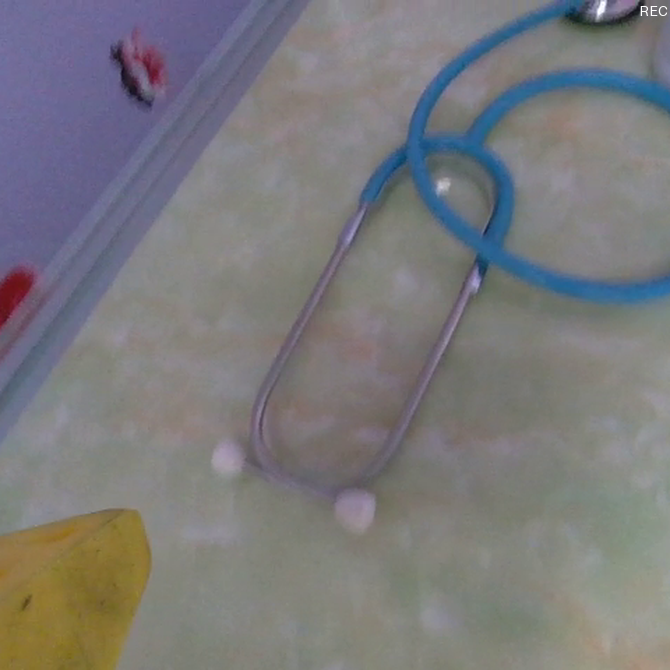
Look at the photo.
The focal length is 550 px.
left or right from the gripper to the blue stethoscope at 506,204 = right
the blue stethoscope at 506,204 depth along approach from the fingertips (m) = 0.176
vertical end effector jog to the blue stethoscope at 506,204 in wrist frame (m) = 0.003 up
